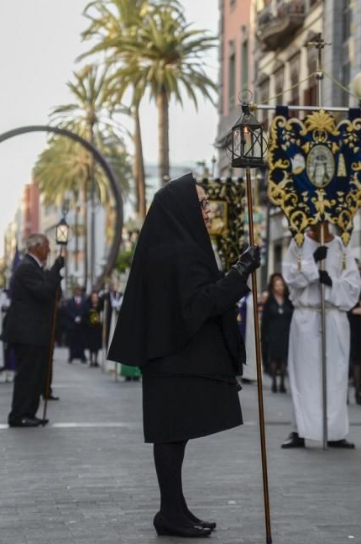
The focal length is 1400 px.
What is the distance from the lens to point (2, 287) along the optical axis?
28273mm

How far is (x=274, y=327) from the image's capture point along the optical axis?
21.4 meters

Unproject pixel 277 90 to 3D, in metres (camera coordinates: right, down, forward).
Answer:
(2.89, -5.40, 41.60)

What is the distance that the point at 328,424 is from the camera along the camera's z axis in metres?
11.8

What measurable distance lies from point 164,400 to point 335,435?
4.85 metres

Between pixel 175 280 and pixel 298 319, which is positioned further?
pixel 298 319

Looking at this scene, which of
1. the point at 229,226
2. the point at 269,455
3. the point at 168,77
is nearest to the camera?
the point at 269,455

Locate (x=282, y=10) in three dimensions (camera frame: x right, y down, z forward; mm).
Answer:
(2750, -7039, 37638)

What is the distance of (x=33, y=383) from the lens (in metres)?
14.0

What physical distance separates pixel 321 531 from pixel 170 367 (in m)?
1.23

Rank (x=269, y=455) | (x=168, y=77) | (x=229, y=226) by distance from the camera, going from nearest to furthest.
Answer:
(x=269, y=455) < (x=229, y=226) < (x=168, y=77)

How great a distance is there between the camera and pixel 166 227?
7.19 metres

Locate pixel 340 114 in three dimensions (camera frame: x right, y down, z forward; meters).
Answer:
(3.57, -3.50, 31.14)

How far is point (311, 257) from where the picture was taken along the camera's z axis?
38.7ft

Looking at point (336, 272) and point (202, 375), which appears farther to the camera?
point (336, 272)

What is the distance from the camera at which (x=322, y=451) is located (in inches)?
453

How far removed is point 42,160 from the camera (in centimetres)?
7341

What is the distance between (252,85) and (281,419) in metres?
30.9

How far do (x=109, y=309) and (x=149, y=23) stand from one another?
17147 millimetres

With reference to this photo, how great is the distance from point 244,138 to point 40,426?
6609 millimetres

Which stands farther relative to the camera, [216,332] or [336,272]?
[336,272]

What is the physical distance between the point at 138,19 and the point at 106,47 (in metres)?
1.47

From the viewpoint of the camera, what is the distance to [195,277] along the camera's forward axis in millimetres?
7097
